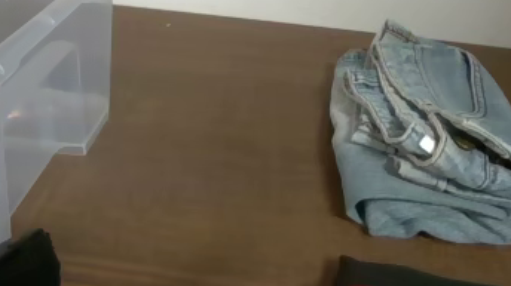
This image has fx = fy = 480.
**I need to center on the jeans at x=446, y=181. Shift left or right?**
Right

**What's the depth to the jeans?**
Approximately 35.2cm

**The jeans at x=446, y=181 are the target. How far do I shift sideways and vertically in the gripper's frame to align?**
Right 11.6cm, then down 14.4cm

